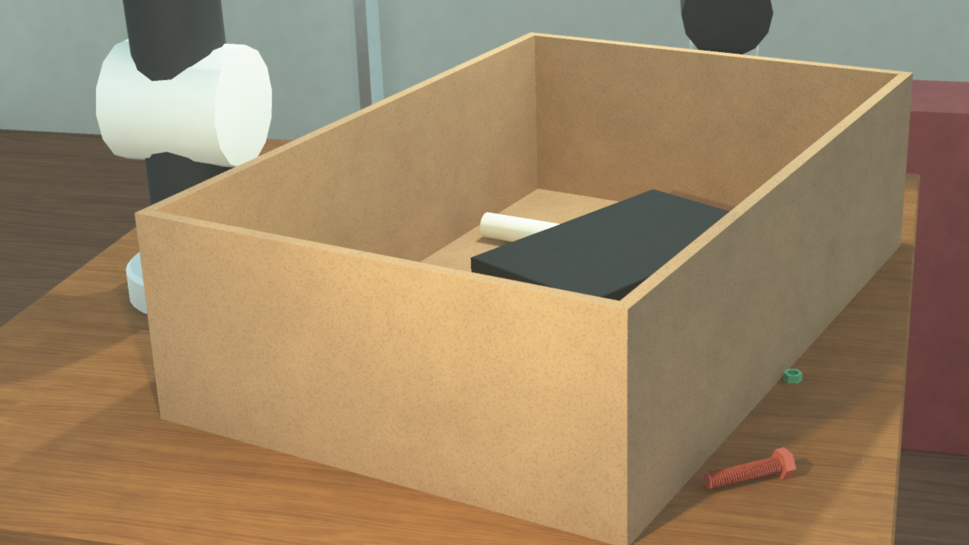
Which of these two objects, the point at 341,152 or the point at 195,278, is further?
the point at 341,152

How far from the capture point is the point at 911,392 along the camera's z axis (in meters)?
2.891

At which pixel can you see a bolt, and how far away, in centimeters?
(753, 470), 107.9 centimeters

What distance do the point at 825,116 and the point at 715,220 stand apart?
0.532 feet

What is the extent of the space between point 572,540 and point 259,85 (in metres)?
0.551

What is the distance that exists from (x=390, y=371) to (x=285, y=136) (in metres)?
3.851

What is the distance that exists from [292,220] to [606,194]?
17.29 inches

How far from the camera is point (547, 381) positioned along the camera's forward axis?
100.2 centimetres

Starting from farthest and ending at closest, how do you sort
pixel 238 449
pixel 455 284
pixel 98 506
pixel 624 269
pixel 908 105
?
pixel 908 105
pixel 624 269
pixel 238 449
pixel 98 506
pixel 455 284

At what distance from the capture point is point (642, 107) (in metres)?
1.570

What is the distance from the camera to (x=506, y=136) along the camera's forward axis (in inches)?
62.61

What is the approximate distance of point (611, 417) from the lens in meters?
0.986

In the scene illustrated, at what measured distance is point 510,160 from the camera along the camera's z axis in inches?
63.21

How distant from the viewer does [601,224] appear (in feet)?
4.642

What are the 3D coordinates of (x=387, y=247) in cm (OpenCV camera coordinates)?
(-8.9, -2.3, 143.0)

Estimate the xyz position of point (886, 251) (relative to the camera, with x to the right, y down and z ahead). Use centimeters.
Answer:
(37.5, -1.9, 145.0)

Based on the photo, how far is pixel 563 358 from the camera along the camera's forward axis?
3.245 feet

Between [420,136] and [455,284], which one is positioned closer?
[455,284]
